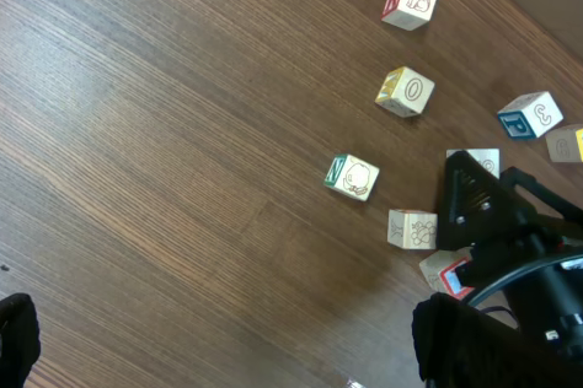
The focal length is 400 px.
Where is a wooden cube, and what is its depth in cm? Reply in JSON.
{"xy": [351, 177], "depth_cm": 32.8}
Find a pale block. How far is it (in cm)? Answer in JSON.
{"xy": [411, 1], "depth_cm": 32.9}
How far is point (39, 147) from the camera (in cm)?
32.8
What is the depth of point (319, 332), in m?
0.360
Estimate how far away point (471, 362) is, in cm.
7.8
